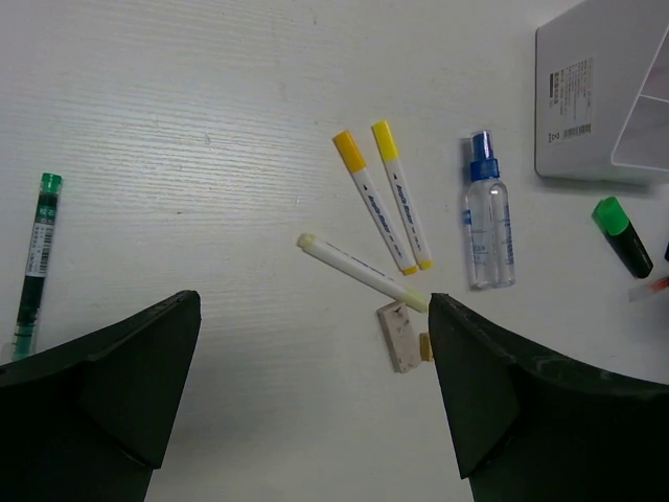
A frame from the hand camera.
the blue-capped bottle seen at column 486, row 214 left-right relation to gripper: right
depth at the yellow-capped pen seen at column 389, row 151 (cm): 32
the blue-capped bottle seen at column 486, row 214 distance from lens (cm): 34
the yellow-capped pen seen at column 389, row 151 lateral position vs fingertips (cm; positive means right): +5
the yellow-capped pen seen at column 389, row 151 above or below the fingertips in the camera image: above
